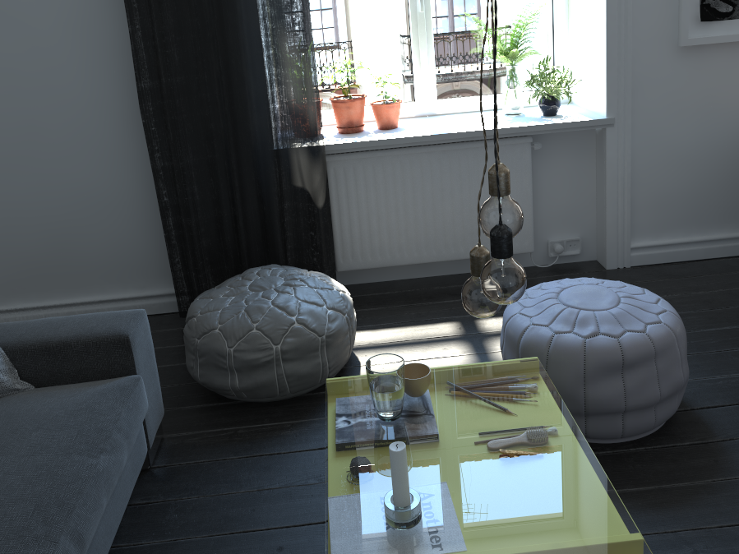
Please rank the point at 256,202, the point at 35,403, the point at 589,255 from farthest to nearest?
the point at 589,255, the point at 256,202, the point at 35,403

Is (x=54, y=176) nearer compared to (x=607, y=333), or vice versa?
(x=607, y=333)

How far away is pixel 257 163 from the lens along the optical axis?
10.6 ft

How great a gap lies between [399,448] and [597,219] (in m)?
2.53

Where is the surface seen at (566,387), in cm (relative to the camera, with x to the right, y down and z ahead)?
(60, 33, 228)

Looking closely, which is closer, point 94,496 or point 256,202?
point 94,496

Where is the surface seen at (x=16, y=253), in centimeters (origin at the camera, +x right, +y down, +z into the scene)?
(-168, -11, 347)

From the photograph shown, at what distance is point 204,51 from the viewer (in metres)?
3.03

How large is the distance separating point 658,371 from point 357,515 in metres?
9.54

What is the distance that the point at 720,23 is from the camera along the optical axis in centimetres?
325

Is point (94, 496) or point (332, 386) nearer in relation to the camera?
point (94, 496)

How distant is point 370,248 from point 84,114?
148 cm

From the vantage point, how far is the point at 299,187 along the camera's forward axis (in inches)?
130

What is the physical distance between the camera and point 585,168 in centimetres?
359

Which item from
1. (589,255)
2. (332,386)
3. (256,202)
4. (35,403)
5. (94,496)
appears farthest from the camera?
(332,386)

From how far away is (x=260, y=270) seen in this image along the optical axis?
2.98m

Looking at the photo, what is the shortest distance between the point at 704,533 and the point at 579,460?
26.6 ft

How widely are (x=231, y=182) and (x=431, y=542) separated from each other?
8618mm

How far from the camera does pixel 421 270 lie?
3.74m

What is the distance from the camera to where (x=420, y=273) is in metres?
3.74

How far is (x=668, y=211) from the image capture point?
3579 millimetres

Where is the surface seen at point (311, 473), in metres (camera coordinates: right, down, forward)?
(-0.18, 0.61, 2.37)

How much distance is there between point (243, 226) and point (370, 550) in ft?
28.6
